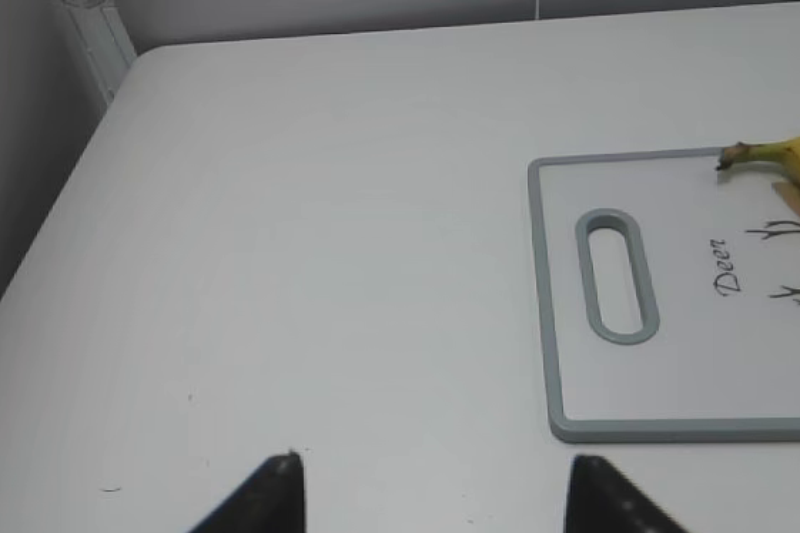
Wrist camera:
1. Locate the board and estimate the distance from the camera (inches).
(565, 371), 15.7 in
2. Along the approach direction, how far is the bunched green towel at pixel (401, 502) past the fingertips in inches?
bunched green towel not found
